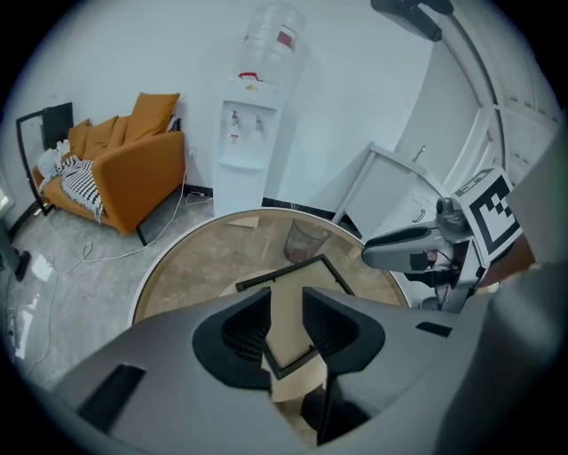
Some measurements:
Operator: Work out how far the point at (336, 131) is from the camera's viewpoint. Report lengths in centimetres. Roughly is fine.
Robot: 81 cm
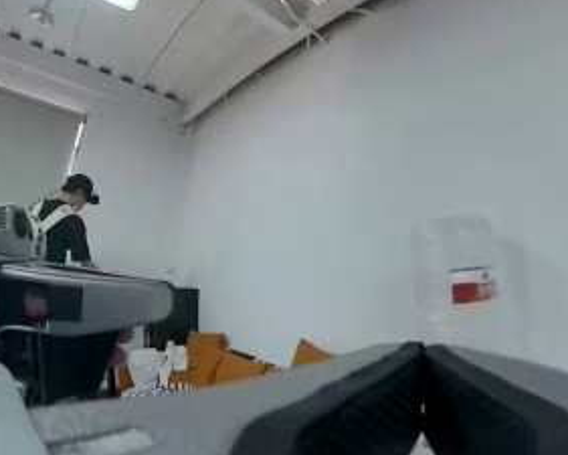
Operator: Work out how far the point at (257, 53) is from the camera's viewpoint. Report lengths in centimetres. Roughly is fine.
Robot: 226 cm
